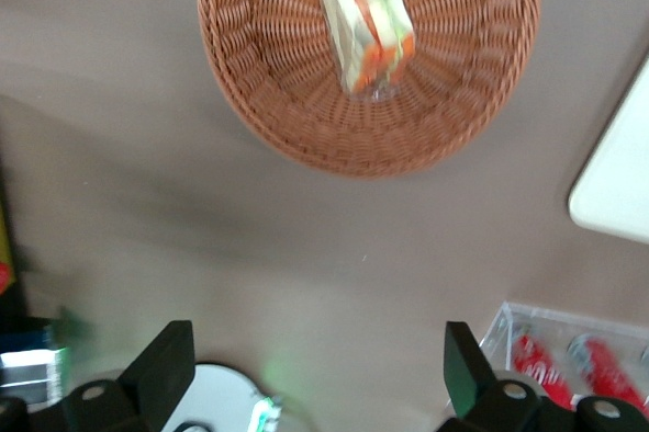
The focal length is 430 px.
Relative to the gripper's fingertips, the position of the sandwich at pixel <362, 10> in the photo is higher.
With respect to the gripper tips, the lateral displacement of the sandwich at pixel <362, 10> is 1.9 cm right.
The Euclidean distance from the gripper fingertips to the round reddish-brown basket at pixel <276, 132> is 28.6 cm.
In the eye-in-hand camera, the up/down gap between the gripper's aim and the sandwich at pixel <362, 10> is 15.7 cm up.
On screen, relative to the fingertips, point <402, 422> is lower.
